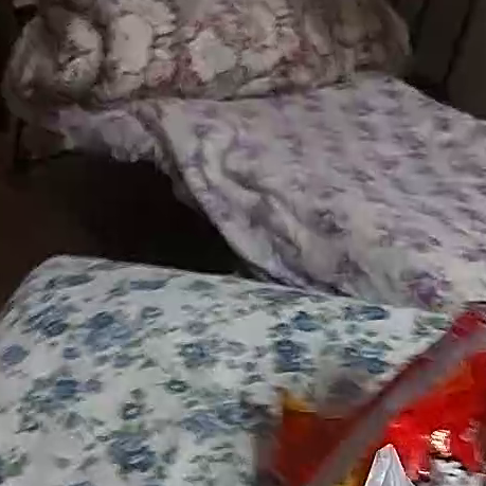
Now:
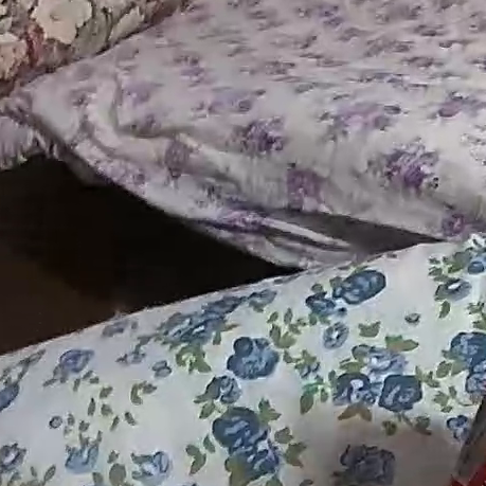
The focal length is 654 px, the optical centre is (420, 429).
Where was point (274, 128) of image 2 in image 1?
[342, 221]
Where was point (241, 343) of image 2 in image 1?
[302, 313]
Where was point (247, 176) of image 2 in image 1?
[308, 248]
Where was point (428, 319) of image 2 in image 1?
[403, 340]
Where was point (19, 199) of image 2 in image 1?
[104, 190]
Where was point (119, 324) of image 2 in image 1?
[233, 280]
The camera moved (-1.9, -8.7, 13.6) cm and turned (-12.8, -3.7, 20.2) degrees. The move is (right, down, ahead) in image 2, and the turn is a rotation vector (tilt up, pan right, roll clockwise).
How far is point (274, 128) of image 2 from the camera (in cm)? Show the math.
Match in image 1: (342, 221)
Lens distortion: too large to triangulate
Depth by eye ~ 55.6 cm
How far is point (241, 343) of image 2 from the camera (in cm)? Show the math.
Match in image 1: (302, 313)
Lens distortion: too large to triangulate
Depth by eye ~ 19.0 cm
